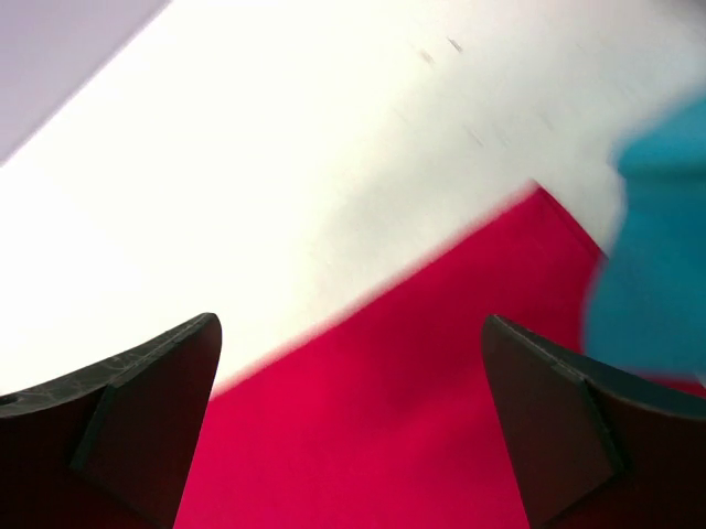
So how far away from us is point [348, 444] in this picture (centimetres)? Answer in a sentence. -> In camera coordinates, point [348, 444] has a depth of 21.8 centimetres.
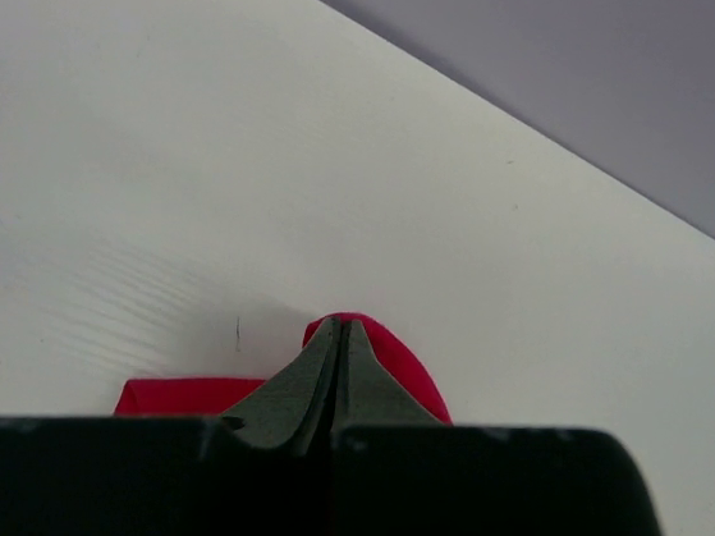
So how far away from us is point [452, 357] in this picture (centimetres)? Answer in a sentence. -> In camera coordinates, point [452, 357] has a depth of 27.9 centimetres.
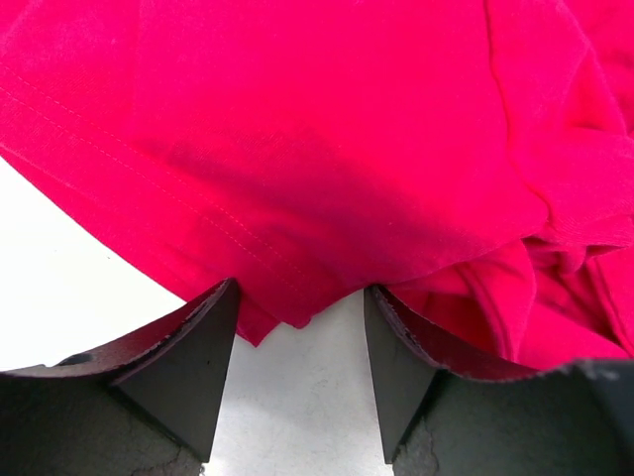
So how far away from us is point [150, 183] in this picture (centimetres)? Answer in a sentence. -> In camera coordinates, point [150, 183] has a depth of 12.9 centimetres.
